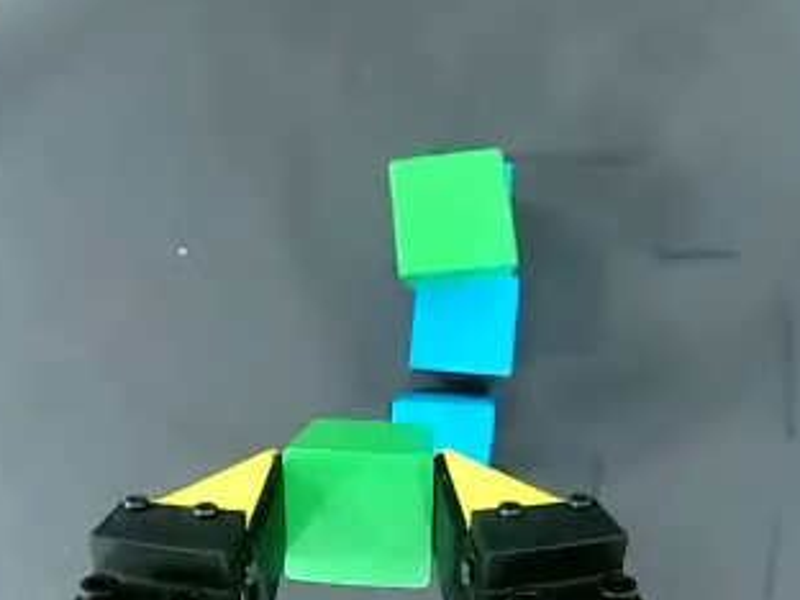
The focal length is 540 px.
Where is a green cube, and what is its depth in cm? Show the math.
Pixel: (450, 201)
Edges: (445, 155), (459, 275)
Size in pixels = sqrt((459 - 445)^2 + (275 - 155)^2) = 121 px
True size: about 3.1 cm
Distance from the camera = focal length * true size / size in pixels = 540 * 3.1 / 121 = 13.8 cm
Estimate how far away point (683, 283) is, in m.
0.174
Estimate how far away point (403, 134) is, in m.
0.200
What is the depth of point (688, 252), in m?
0.176
